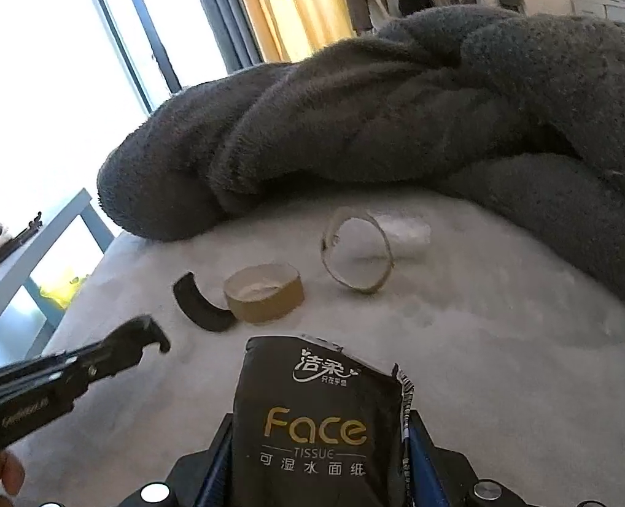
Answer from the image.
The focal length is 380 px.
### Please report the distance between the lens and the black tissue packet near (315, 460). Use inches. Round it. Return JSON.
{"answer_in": 3}

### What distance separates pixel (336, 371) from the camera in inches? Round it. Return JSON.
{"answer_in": 4}

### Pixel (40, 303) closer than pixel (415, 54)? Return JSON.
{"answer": false}

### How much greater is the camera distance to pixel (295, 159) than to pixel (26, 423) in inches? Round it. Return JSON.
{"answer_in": 8}

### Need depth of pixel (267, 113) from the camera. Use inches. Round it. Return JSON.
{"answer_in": 12}

